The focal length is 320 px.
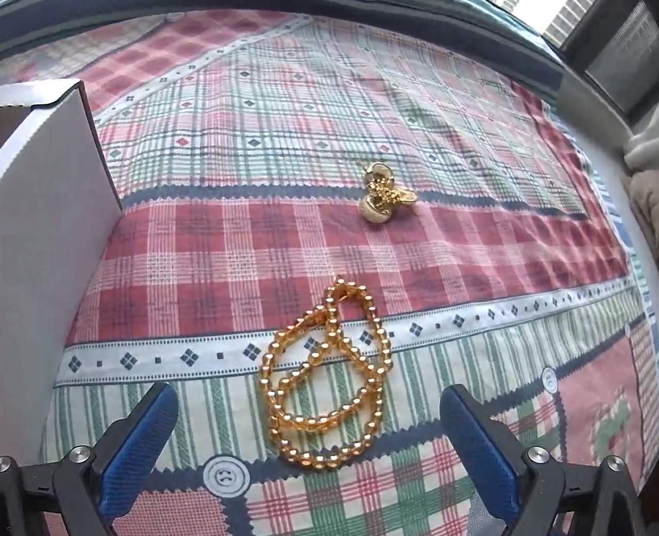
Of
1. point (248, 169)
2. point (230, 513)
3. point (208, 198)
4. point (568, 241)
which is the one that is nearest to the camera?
point (230, 513)

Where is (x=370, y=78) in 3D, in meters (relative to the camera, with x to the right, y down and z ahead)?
(0.048, -0.210, 0.307)

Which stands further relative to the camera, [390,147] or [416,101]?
[416,101]

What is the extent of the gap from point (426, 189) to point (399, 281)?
9.4 centimetres

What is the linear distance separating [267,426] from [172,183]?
0.160 meters

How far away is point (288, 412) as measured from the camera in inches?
5.94

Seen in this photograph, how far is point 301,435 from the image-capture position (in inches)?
5.78

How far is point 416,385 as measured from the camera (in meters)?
0.176

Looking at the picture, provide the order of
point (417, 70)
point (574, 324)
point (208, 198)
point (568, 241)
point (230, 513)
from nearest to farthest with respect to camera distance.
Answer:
point (230, 513) < point (208, 198) < point (574, 324) < point (568, 241) < point (417, 70)

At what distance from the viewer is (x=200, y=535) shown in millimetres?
109

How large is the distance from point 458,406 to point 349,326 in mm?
97

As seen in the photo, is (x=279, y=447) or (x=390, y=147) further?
(x=390, y=147)

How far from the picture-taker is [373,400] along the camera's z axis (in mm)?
164

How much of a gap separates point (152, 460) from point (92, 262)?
0.423 feet

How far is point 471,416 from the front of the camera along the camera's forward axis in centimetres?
8.2

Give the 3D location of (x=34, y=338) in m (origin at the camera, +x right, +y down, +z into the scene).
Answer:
(-0.144, 0.031, 0.104)

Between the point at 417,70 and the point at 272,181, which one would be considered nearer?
the point at 272,181

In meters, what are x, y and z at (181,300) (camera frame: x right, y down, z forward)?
(-0.080, 0.017, 0.159)

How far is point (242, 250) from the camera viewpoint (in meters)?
0.183

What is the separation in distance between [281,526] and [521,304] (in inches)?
9.25

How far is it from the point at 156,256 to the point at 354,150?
170 millimetres

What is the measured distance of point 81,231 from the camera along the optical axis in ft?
0.430

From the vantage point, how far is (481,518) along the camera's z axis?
5.71 inches
